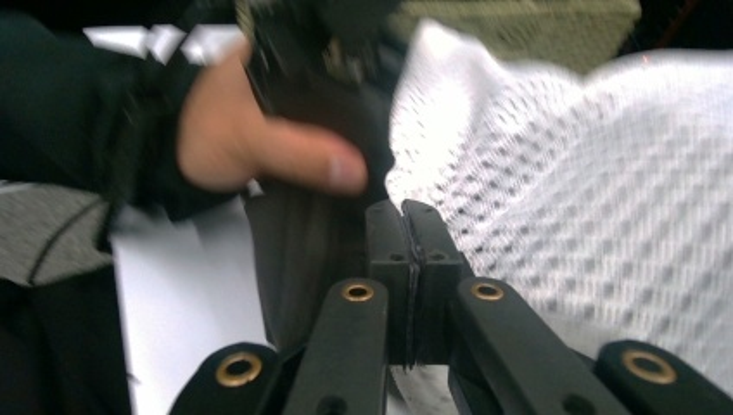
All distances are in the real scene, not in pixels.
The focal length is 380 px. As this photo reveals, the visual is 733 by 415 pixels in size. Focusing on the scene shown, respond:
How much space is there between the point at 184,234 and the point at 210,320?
0.225 feet

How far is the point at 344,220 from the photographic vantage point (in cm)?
17.7

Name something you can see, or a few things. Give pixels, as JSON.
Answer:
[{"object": "dark garment", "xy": [303, 251]}, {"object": "mesh bag", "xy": [588, 182]}]

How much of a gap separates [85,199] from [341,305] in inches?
50.34

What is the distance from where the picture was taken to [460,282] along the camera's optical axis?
7.4 centimetres

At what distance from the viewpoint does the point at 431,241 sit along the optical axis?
8.8cm

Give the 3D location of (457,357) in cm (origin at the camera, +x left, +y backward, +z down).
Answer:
(-1.8, -7.3, 2.9)

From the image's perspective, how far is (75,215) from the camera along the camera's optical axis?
1.016 metres

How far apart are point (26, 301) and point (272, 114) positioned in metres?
0.286

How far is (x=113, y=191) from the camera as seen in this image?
21.1 centimetres

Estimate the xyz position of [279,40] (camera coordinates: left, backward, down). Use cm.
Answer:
(3.4, -14.6, -6.5)

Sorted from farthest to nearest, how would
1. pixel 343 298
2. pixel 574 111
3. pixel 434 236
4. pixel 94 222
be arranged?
pixel 94 222 > pixel 574 111 > pixel 434 236 > pixel 343 298

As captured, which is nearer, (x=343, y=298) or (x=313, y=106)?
(x=343, y=298)

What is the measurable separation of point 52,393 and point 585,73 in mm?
576

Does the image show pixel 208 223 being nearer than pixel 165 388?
No

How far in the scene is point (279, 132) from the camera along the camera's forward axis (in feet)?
0.525

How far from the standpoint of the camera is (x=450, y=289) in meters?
0.080

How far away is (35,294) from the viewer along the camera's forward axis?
0.993 feet
